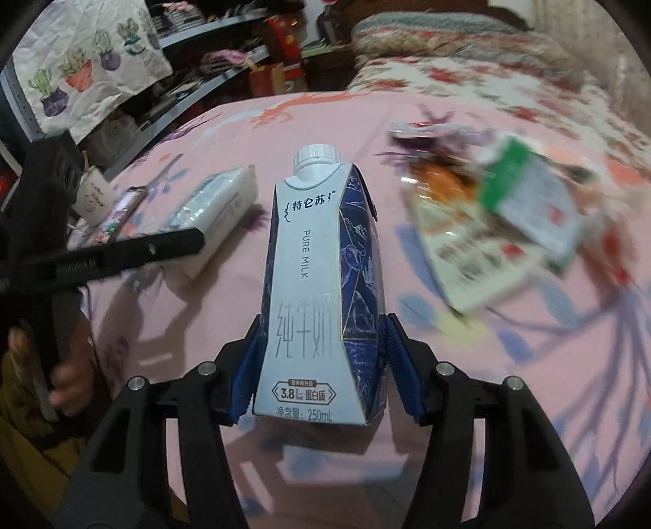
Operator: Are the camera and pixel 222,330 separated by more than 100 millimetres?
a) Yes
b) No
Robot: a)
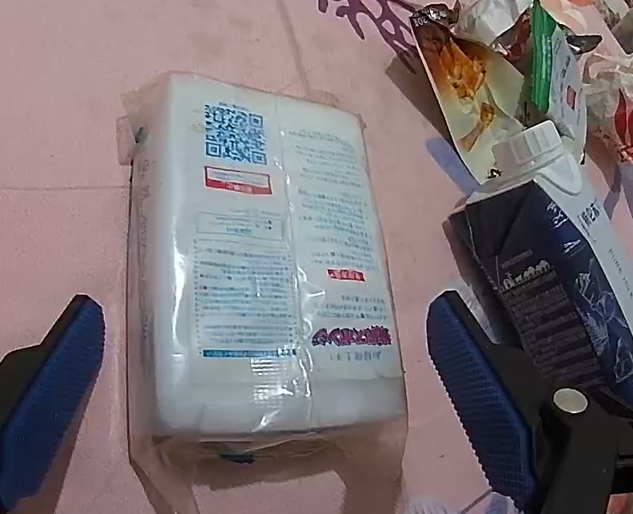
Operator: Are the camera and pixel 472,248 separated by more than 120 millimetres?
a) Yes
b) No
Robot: a)
